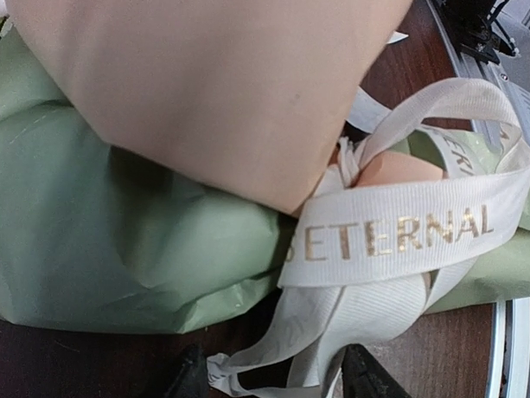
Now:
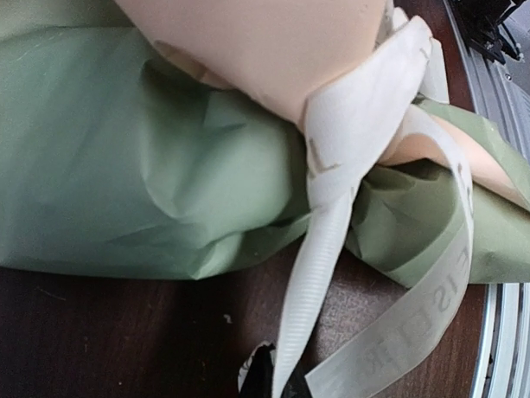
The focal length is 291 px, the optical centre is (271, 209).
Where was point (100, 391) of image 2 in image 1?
out of view
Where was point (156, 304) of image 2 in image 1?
[161, 352]
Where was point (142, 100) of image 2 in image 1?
[111, 184]
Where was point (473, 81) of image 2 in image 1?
hidden
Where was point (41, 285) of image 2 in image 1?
[57, 339]
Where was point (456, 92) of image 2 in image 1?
hidden
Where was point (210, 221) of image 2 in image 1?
[181, 288]
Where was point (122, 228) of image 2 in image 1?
[110, 297]
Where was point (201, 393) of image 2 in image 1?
out of view
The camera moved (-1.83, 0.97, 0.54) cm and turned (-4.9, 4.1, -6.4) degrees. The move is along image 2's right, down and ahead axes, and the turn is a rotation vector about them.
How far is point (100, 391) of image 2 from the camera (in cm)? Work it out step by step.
Same point in image 1: out of view, so can't triangulate
Depth ≈ 9.9 cm
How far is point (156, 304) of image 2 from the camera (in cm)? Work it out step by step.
Same point in image 1: (161, 352)
Lens distortion: too large to triangulate
Depth ≈ 11.9 cm
